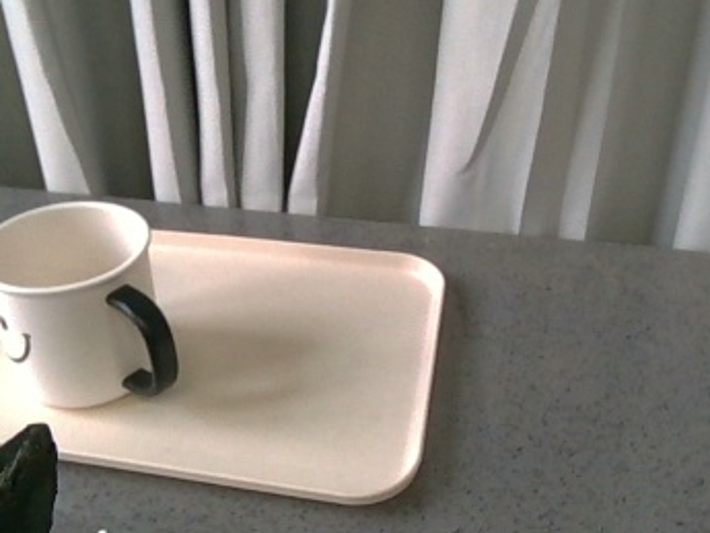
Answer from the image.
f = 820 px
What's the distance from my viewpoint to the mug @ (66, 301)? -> roughly 41.1 cm
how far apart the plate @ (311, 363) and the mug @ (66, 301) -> roughly 15.2 cm
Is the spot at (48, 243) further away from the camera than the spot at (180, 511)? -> yes
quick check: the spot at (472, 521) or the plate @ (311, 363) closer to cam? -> the spot at (472, 521)
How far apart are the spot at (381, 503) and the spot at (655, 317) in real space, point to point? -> roughly 24.2 cm
